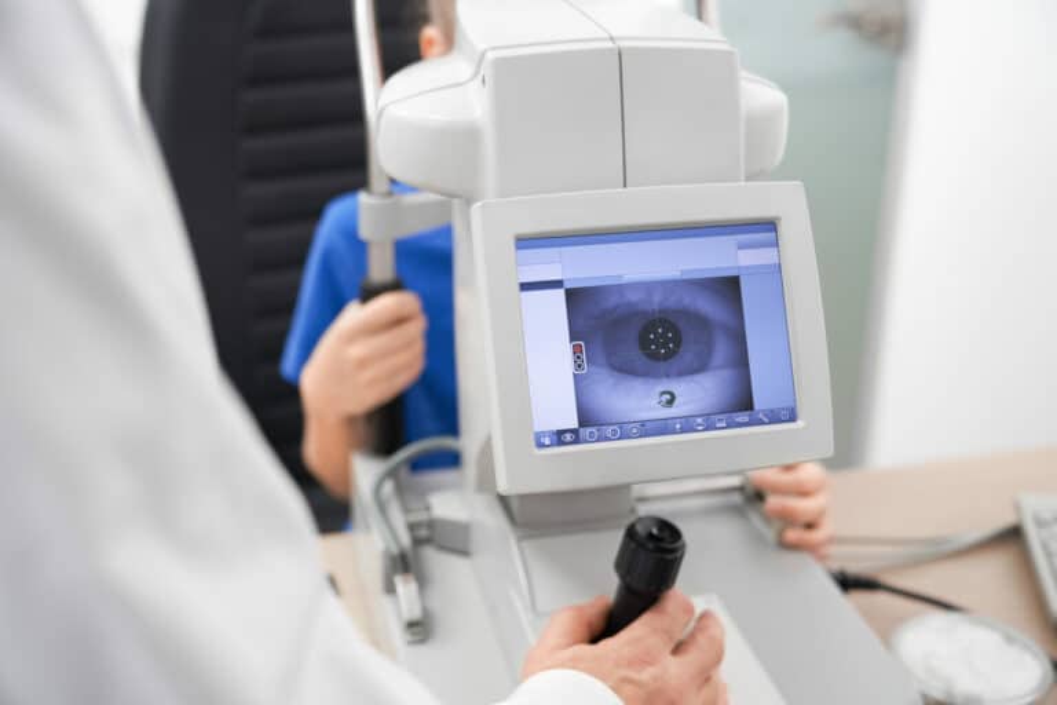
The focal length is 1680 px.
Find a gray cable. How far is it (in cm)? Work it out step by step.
Position in the image: (928, 550)
Edges: (834, 559), (1019, 530)
Apparent size = sqrt((1019 - 834)**2 + (559 - 530)**2) = 187 px
Actual size ~ 14.6 cm
Distance from the camera = focal length * actual size / apparent size = 1680 * 14.6 / 187 = 131.2 cm
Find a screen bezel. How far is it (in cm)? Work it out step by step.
Position in the image: (642, 452)
Edges: (485, 344), (823, 325)
Apparent size = sqrt((823 - 485)**2 + (344 - 325)**2) = 339 px
Actual size ~ 18.8 cm
Distance from the camera = focal length * actual size / apparent size = 1680 * 18.8 / 339 = 93.2 cm
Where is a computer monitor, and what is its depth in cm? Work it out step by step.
Position in the image: (653, 335)
Edges: (493, 346), (820, 321)
Apparent size = sqrt((820 - 493)**2 + (346 - 321)**2) = 328 px
Actual size ~ 18.3 cm
Distance from the camera = focal length * actual size / apparent size = 1680 * 18.3 / 328 = 93.7 cm
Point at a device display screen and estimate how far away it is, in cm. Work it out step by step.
Position in the image: (654, 333)
Edges: (525, 342), (786, 325)
Apparent size = sqrt((786 - 525)**2 + (342 - 325)**2) = 262 px
Actual size ~ 14.6 cm
Distance from the camera = focal length * actual size / apparent size = 1680 * 14.6 / 262 = 93.6 cm
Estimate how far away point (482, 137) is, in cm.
94.4
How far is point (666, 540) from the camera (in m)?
0.904
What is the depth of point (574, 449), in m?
0.923
